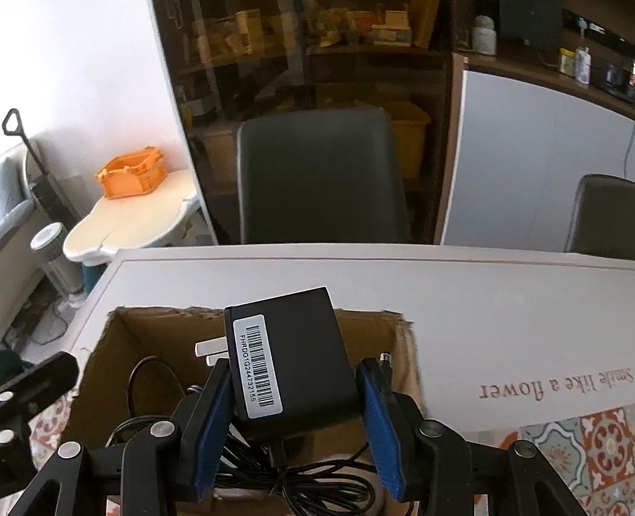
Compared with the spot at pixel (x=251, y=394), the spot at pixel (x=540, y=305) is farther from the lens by 0.296m.
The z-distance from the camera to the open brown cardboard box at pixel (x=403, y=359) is 0.205m.
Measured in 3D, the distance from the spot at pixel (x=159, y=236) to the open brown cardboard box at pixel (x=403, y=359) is 1.002m.
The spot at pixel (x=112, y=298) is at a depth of 0.459m.
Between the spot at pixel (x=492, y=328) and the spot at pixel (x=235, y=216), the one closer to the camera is the spot at pixel (x=492, y=328).
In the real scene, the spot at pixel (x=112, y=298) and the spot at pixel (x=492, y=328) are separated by 0.571m, point to point.
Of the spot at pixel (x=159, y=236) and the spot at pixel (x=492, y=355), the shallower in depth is the spot at pixel (x=492, y=355).
